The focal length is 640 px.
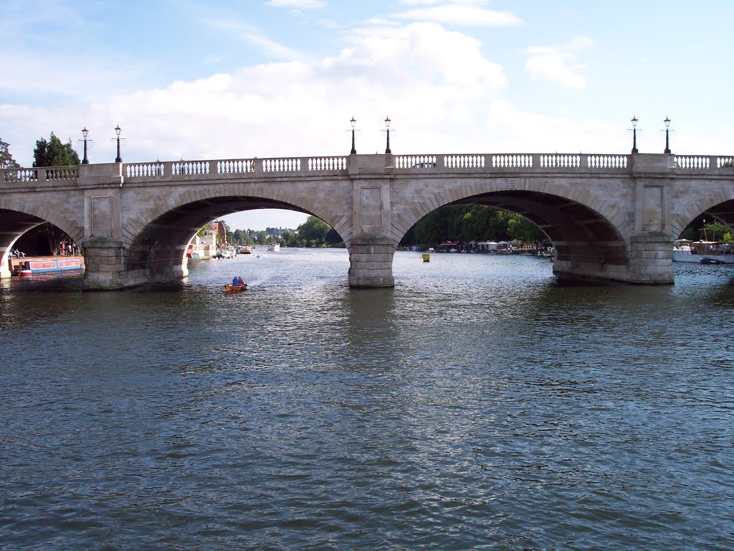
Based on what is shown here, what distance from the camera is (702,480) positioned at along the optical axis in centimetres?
897

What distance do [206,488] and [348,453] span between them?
228 cm

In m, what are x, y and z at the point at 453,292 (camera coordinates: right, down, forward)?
(5.03, 0.98, 37.22)

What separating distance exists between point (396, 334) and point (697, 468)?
1230 cm

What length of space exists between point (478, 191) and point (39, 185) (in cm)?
2562

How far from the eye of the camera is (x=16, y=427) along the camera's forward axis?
11.4 m

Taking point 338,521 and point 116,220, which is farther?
point 116,220

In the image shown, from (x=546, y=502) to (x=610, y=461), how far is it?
73.8 inches

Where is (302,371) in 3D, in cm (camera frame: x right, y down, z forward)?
(-158, 235, 1562)

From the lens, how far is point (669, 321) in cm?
2353

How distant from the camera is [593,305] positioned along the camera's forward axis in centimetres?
2889

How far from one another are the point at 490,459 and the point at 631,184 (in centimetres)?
3092

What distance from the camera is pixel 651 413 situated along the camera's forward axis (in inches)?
473

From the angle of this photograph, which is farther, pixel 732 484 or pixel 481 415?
pixel 481 415

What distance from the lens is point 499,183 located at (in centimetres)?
3572

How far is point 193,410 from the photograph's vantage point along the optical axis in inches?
488

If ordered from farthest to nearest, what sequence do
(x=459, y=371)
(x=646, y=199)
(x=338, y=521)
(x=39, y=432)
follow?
(x=646, y=199) → (x=459, y=371) → (x=39, y=432) → (x=338, y=521)

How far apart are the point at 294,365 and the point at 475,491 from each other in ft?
27.6

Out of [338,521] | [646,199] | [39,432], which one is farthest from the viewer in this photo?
[646,199]

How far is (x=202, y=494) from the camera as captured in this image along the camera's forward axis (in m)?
8.64

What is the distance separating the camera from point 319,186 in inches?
1416

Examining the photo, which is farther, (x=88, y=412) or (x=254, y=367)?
(x=254, y=367)

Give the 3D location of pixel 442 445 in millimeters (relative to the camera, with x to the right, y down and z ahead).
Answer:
(1226, 2747, 10367)
